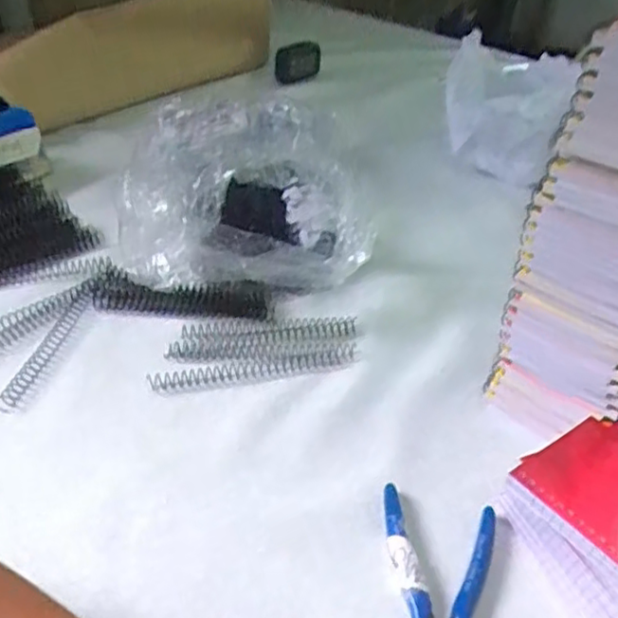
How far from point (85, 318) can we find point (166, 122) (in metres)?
0.310

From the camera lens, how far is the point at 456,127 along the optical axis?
79.0 centimetres

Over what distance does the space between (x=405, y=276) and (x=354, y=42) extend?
0.650 meters

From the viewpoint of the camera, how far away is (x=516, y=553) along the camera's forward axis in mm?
403

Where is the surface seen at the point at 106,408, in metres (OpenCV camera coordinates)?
(-0.152, 0.074, 0.485)

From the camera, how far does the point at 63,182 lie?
807 mm

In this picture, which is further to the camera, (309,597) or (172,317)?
(172,317)

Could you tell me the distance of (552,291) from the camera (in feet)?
1.390

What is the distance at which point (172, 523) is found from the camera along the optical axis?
1.378 feet

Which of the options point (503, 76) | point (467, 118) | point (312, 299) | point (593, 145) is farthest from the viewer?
point (503, 76)

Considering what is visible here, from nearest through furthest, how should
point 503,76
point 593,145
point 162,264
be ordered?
point 593,145 < point 162,264 < point 503,76

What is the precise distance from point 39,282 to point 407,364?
13.33 inches

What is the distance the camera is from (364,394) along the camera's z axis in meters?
0.504

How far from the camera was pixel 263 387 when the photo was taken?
509mm

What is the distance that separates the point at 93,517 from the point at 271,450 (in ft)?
0.416

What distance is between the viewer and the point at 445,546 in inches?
16.03

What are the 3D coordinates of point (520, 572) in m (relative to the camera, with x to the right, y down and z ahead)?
(0.129, 0.160, 0.394)

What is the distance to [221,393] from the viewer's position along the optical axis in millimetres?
503

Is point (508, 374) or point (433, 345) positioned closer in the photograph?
point (508, 374)

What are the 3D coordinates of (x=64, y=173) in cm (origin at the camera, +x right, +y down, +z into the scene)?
(-30.3, -16.7, 80.3)

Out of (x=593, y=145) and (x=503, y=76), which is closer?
(x=593, y=145)

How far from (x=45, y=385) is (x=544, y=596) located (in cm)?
38.1

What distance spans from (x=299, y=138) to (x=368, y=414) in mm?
261
